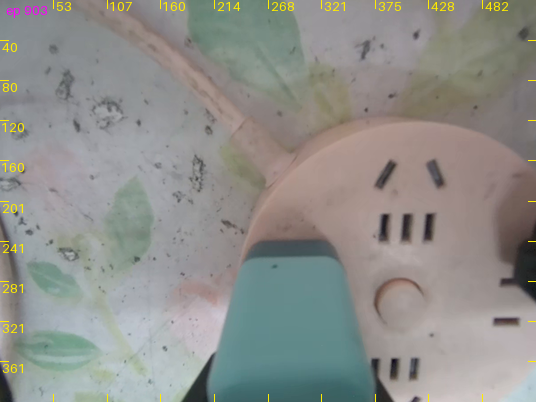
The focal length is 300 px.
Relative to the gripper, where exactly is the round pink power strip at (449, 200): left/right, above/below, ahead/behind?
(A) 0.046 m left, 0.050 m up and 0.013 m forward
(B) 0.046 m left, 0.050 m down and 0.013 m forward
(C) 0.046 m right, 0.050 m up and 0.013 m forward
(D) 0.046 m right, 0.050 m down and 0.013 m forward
C
